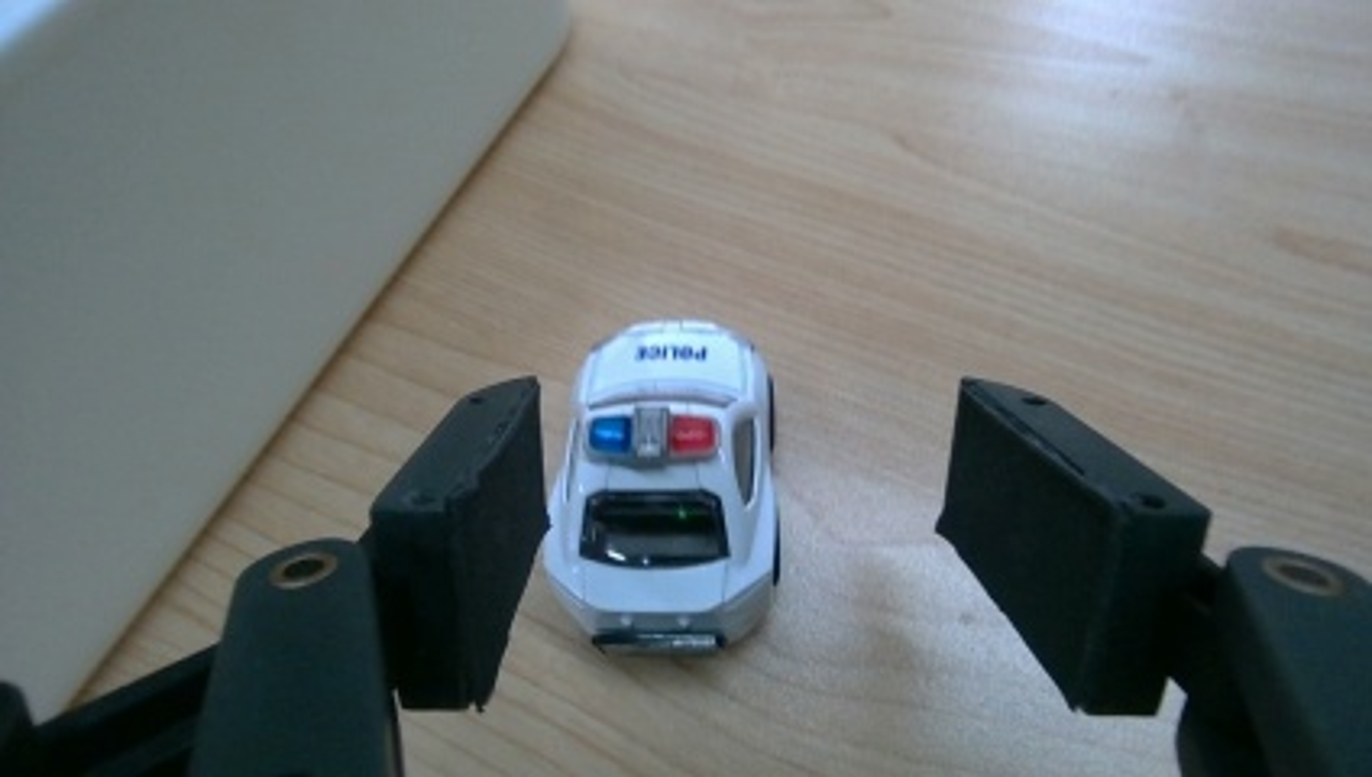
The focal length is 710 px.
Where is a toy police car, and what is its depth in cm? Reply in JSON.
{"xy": [671, 467], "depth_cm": 11.8}
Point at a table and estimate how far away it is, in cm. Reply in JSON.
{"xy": [1050, 195], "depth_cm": 17.4}
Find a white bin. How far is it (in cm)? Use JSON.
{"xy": [195, 244], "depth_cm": 12.4}
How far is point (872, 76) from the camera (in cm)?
19.9
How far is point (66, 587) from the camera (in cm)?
12.6
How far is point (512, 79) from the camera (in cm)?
19.2
